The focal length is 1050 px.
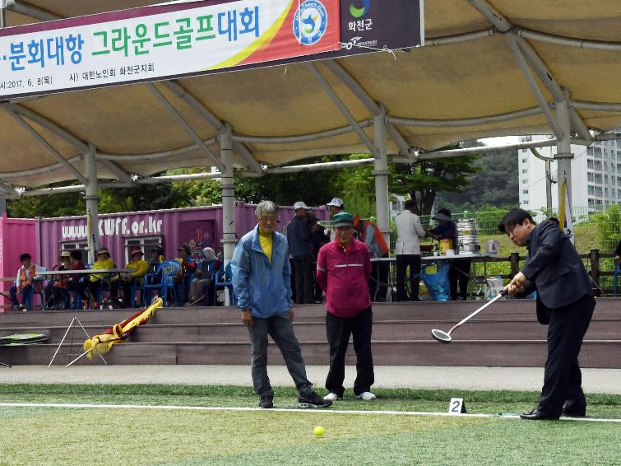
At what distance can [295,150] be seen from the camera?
69.9ft

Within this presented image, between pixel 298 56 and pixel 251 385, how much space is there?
3.91m

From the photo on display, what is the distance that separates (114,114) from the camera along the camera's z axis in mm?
19803

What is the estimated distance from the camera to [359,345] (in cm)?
1018

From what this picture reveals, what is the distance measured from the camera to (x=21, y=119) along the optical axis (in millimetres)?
19120

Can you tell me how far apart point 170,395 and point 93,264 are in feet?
31.0

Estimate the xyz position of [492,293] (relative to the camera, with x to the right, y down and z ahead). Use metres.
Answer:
(2.86, 0.95, 16.57)

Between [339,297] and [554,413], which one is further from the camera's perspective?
[339,297]

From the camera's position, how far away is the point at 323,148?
21.0 m

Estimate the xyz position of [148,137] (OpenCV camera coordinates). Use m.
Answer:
(-3.23, -1.91, 20.98)

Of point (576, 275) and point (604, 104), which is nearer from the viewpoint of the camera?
point (576, 275)

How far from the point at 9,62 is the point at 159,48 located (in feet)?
7.24

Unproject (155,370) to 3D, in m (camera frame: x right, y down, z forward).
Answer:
(-2.09, 1.86, 14.21)

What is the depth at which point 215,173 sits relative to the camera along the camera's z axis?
883 inches

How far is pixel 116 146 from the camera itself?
854 inches

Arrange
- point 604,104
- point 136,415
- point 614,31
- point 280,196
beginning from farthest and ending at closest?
point 280,196 → point 604,104 → point 614,31 → point 136,415

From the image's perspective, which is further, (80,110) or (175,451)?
(80,110)

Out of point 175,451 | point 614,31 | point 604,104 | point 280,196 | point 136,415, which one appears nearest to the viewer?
point 175,451

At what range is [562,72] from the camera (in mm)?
16027

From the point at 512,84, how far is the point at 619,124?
2.58 meters

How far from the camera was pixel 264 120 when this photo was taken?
63.6 ft

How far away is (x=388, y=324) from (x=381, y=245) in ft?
8.14

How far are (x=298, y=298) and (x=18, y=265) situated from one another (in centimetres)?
1278
